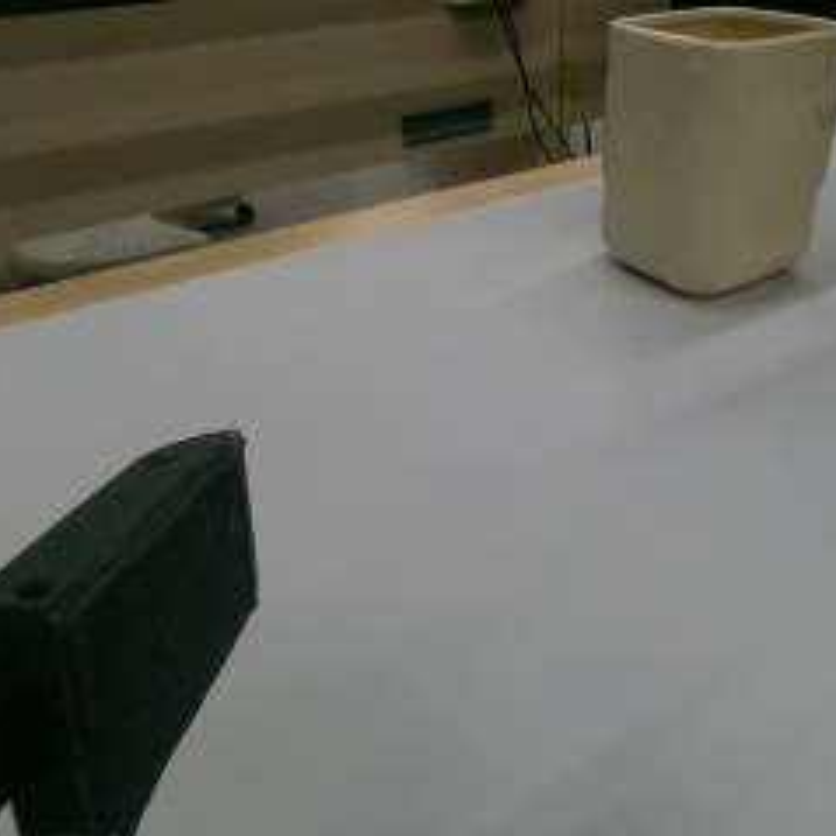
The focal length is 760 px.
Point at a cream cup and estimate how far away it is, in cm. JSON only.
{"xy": [722, 145], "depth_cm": 29.9}
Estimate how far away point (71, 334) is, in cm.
33.7
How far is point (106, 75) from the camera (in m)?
1.183
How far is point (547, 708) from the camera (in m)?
0.178
